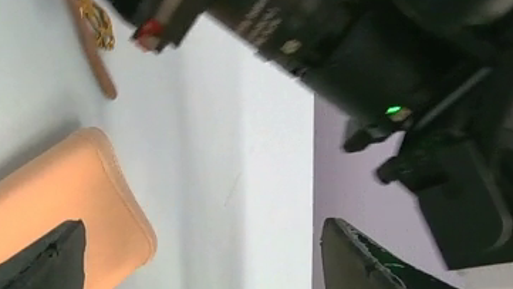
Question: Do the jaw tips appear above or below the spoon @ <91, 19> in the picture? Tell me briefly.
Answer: The jaw tips appear below the spoon @ <91, 19> in the picture.

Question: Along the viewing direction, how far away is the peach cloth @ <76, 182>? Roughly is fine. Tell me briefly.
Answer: About 0.31 metres.

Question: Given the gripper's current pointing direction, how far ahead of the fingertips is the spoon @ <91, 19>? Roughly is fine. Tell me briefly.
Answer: 0.20 metres or so.

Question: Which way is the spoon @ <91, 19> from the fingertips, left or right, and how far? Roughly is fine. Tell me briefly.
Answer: Close to 0.07 metres to the left.

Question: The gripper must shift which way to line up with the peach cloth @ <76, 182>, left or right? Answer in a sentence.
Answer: For the peach cloth @ <76, 182>, it's left.

